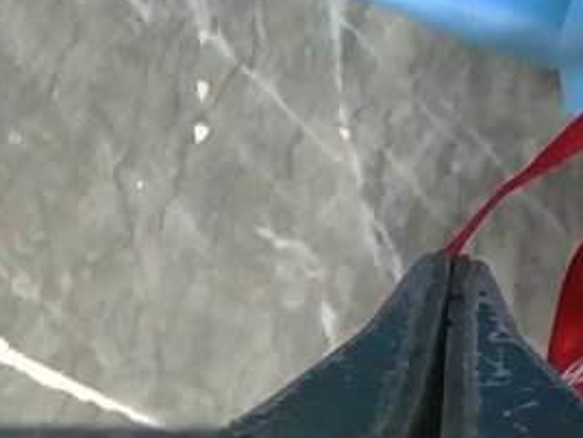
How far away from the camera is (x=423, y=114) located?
0.759ft

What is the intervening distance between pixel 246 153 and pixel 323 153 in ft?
0.062

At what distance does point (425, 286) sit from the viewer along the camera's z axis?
0.125m

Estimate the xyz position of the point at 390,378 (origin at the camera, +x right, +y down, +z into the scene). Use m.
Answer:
(0.010, 0.016, 0.094)

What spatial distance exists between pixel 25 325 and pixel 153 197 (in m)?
0.044

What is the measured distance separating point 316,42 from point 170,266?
0.066 metres

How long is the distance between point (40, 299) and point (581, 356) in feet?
0.437

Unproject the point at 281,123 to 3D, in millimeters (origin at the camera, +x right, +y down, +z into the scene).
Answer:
(-1, -24, 238)

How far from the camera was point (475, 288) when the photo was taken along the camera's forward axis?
0.402ft

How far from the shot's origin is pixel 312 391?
93 millimetres

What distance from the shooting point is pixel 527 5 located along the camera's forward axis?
0.187 meters

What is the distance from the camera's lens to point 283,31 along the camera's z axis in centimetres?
23.8

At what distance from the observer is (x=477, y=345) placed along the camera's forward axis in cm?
10.2

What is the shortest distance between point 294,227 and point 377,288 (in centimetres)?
2.5

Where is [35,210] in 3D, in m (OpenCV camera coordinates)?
(-0.061, -0.003, 0.251)

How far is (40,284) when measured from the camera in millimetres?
250

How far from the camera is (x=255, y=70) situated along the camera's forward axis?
0.240 m

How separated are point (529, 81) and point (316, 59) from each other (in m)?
0.053
